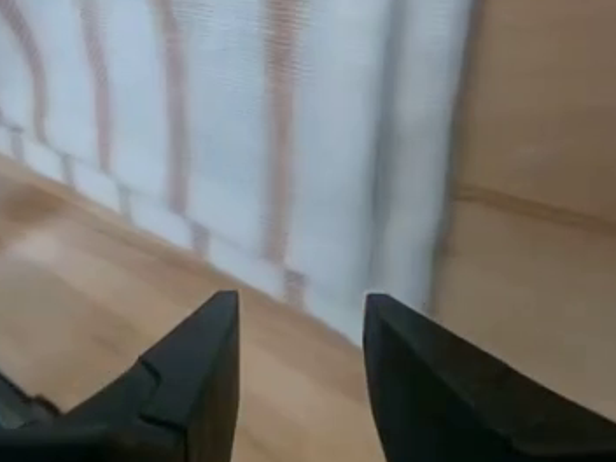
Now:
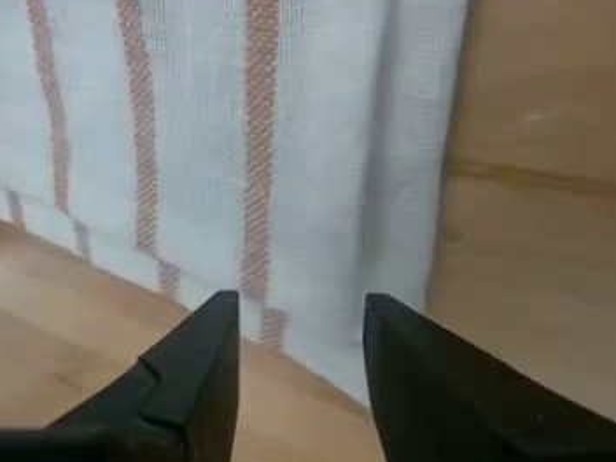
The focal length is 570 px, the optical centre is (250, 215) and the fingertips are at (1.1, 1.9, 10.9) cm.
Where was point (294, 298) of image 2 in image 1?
[312, 261]
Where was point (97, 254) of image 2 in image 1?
[136, 214]
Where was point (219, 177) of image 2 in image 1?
[244, 143]
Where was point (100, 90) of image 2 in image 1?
[136, 58]
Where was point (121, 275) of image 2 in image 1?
[158, 233]
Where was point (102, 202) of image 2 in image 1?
[140, 164]
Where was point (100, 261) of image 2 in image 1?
[139, 220]
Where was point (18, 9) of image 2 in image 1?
out of view
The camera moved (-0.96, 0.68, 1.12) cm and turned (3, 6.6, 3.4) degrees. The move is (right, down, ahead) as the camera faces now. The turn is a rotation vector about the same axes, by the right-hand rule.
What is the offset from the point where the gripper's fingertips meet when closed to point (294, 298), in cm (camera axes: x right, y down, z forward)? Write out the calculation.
Match in image 1: (312, 261)
Lens distortion: small
Corrected for the turn = (312, 261) rotated by (-3, -6.6, -3.4) degrees = (250, 289)
Shift in x = 250 - 294 = -44 px
Pixels from centre = 250 - 250 = 0 px
Depth = (focal length · move right - pixels from centre · move ahead) / shift = (570 · (-0.96) - 0 · 1.12) / (-44) = (-547.2 - 0) / (-44) = -547.2 / (-44) = 12.4 cm
Right of the camera = (x - centre x) · depth / focal length = (294 - 250) · 12.4 / 570 = 1.0 cm
Down from the camera = (y - centre y) · depth / focal length = (298 - 215) · 12.4 / 570 = 1.8 cm
From the fingertips = (right, down, depth) - fingertips = (1.0, 1.8, 12.4) - (1.1, 1.9, 10.9) = (-0.1, -0.1, 1.5) cm
Is that point where the fingertips would close? maybe
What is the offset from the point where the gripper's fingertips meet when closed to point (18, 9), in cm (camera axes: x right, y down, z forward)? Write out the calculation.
Match in image 1: out of view, so can't triangulate
Estimated depth ≈ 14.3 cm
Right of the camera = (x - centre x) · depth / focal length = (18 - 250) · 14.3 / 570 = -5.8 cm
Down from the camera = (y - centre y) · depth / focal length = (9 - 215) · 14.3 / 570 = -5.2 cm
From the fingertips = (right, down, depth) - fingertips = (-5.8, -5.2, 14.3) - (1.1, 1.9, 10.9) = (-6.9, -7.1, 3.4) cm
Is that point where the fingertips would close? no
